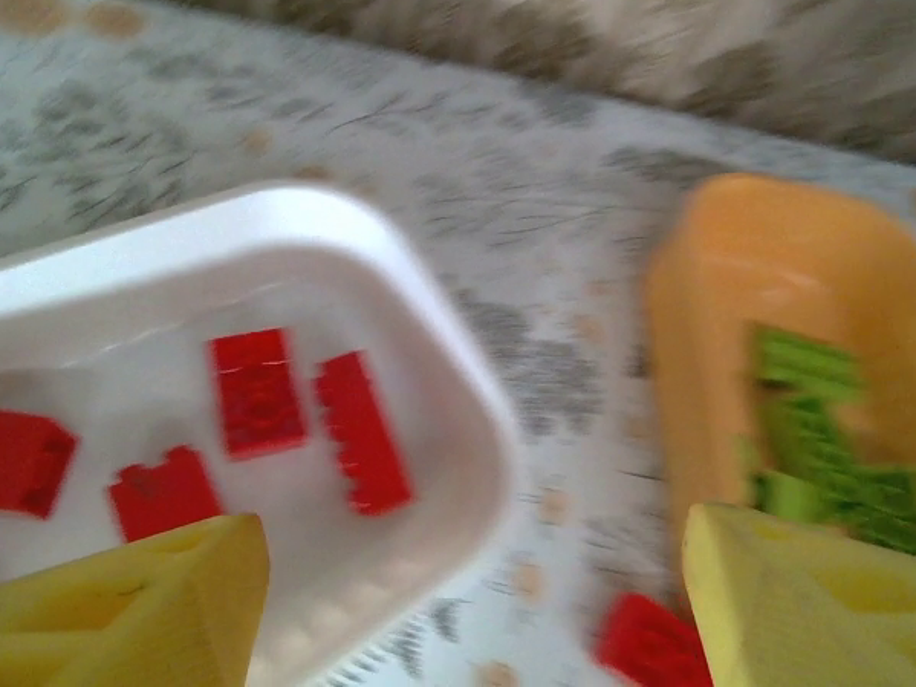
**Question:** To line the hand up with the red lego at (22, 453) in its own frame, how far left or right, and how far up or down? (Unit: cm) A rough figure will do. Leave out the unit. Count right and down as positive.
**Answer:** [-15, 5]

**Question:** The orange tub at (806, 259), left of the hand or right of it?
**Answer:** right

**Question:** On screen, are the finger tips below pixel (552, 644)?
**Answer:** no

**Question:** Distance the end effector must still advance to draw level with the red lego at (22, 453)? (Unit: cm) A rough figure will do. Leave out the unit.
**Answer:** 9

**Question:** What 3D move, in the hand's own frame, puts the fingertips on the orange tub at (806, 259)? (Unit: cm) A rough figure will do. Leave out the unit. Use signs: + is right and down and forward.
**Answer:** [20, 5, 27]

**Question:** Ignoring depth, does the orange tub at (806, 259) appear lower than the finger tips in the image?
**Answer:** no

